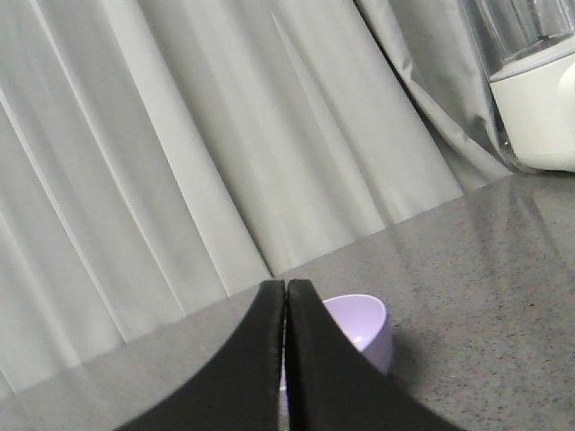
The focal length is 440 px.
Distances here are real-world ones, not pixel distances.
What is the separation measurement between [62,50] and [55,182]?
239 millimetres

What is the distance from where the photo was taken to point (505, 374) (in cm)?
32.6

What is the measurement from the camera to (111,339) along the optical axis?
2.953 ft

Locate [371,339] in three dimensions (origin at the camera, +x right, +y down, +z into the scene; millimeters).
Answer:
(64, 104, 336)

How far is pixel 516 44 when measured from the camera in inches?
28.22

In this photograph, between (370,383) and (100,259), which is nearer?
(370,383)

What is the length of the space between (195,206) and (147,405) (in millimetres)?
367

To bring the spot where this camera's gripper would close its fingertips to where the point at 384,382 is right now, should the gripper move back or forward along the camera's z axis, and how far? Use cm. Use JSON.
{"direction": "back", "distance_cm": 4.7}

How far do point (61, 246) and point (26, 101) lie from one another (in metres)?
0.279

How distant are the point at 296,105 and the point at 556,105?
0.408m

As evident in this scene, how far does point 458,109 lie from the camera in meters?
0.815

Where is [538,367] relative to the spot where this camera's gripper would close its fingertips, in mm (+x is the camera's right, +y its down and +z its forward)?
(178, 88, 198)

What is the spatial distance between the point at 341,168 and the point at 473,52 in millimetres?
294

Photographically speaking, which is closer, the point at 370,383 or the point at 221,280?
the point at 370,383

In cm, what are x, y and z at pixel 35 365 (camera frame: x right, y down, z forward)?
(-51.4, 33.7, 92.6)

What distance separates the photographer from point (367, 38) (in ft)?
2.524

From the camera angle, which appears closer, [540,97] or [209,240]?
[540,97]

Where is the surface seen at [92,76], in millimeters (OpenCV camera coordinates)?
(-351, -225, 815)

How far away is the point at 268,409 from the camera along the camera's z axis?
0.207ft

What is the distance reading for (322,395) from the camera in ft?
0.222

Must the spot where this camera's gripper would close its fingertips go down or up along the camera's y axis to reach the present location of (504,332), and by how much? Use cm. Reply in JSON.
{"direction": "down", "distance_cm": 7.9}

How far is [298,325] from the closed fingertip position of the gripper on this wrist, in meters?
0.029

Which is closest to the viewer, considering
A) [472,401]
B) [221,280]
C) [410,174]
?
[472,401]

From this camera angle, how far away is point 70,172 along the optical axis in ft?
2.781

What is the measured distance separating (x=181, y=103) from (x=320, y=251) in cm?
37.2

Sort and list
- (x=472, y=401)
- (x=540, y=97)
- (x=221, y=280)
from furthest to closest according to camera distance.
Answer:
(x=221, y=280), (x=540, y=97), (x=472, y=401)

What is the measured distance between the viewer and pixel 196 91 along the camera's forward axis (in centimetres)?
82.8
